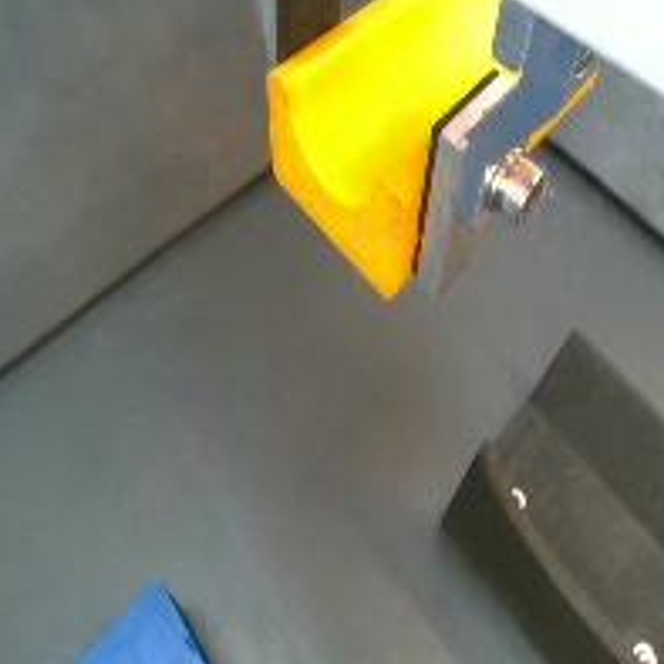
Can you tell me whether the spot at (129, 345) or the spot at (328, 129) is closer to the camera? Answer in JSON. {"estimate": "spot at (328, 129)"}
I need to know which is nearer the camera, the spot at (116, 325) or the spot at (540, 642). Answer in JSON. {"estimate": "spot at (540, 642)"}
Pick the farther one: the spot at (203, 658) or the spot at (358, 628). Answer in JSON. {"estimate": "spot at (358, 628)"}
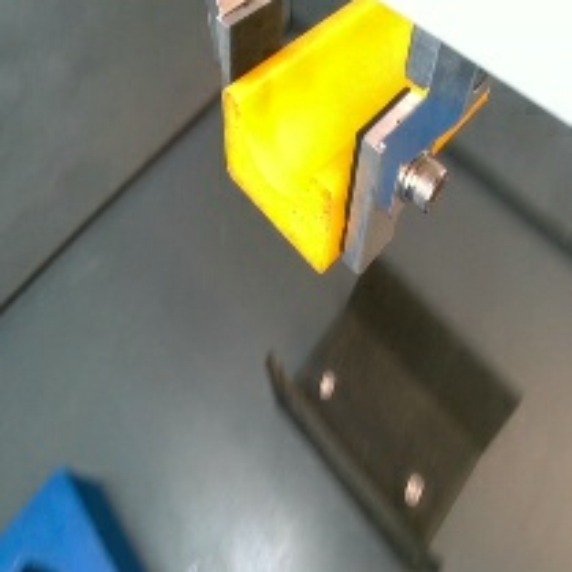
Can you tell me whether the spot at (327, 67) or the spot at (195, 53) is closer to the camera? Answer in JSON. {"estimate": "spot at (327, 67)"}
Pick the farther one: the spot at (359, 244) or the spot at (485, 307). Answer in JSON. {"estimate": "spot at (485, 307)"}
